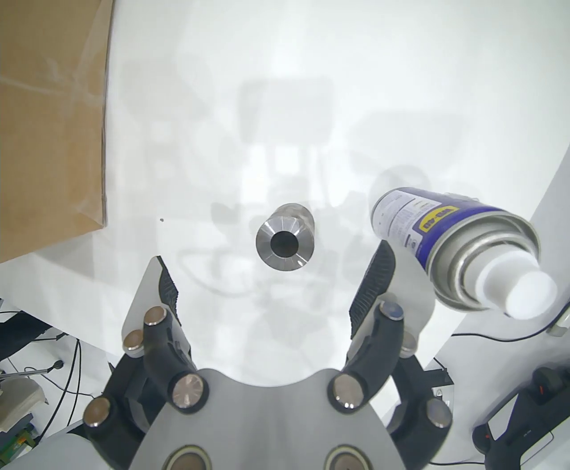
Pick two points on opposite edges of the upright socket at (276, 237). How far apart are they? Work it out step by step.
True size ≈ 3.8 cm
Opposite edges: (256, 237), (314, 237)
Size in pixels = 314 − 256 = 58 px
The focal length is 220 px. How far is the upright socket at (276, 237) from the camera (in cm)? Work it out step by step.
Depth = focal length × true size / size in pixels = 220 × 3.8 / 58 = 14.4 cm
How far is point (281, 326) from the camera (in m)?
0.226
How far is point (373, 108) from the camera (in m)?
0.145
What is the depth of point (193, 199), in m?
0.196
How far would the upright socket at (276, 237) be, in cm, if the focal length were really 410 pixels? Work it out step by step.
Depth = focal length × true size / size in pixels = 410 × 3.8 / 58 = 26.9 cm
